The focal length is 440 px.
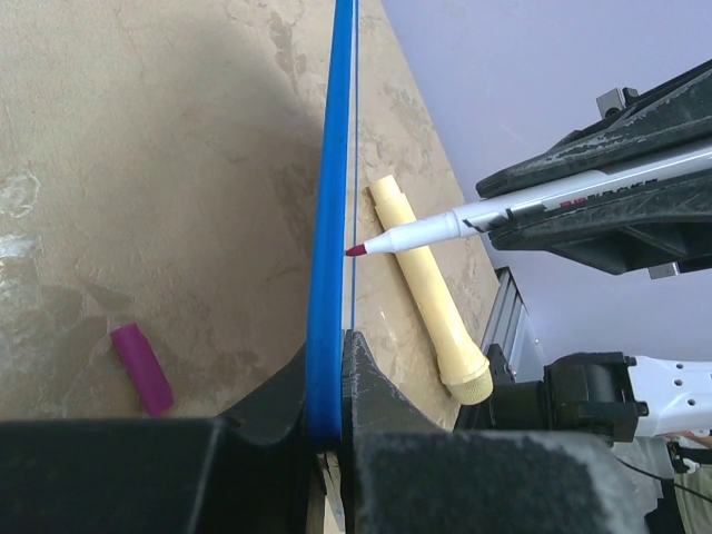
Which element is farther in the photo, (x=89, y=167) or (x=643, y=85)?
(x=643, y=85)

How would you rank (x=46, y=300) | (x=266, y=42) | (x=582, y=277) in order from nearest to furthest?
(x=46, y=300) < (x=266, y=42) < (x=582, y=277)

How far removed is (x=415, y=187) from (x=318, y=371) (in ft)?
1.487

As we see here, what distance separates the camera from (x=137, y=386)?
18.8 cm

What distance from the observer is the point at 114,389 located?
0.602ft

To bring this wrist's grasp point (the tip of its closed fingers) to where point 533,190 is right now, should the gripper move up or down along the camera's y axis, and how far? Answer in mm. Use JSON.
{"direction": "up", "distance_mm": 48}

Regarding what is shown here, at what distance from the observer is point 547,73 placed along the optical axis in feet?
1.881

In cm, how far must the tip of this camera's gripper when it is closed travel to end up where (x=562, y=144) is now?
10.9

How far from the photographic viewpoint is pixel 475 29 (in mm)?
583

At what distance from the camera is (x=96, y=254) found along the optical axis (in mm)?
192

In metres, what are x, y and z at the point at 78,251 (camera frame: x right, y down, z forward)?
(-0.123, -0.008, 0.186)

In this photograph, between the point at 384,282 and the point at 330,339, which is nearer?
the point at 330,339

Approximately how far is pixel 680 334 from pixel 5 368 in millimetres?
798

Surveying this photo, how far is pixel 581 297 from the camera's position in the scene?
697 millimetres

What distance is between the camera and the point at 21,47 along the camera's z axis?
0.189m

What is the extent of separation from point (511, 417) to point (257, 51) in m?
0.418

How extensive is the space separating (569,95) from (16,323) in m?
0.633

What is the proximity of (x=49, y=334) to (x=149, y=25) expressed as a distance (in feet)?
0.612

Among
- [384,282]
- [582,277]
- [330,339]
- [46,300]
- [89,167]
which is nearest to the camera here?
[330,339]

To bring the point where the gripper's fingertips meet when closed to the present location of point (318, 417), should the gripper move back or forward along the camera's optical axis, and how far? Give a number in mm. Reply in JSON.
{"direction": "back", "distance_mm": 73}

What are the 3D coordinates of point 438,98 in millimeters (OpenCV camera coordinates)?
(112, -254, 639)

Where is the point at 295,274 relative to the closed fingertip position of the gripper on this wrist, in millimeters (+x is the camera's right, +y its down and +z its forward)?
(-38, -22, 149)

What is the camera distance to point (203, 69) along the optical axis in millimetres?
275

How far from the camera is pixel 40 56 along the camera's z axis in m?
0.195

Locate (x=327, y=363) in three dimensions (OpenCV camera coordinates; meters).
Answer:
(-0.006, 0.015, 0.073)

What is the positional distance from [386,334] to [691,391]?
27.4cm

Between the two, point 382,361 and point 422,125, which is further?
point 422,125
